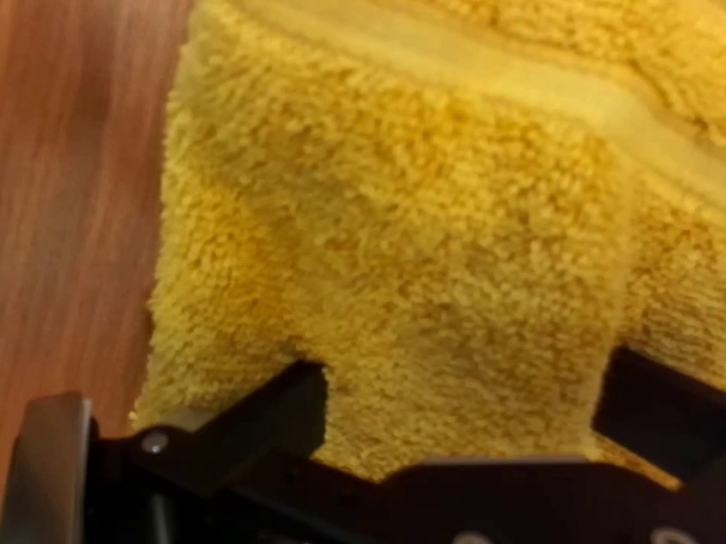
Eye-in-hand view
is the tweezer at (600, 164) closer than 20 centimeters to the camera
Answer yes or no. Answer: not in this picture
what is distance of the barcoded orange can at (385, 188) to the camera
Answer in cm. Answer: not in frame
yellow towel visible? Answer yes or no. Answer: yes
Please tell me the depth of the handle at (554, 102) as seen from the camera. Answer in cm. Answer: no handle visible
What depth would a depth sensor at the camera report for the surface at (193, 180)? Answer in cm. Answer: around 12.3 centimeters
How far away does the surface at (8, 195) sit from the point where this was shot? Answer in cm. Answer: around 12.4 centimeters
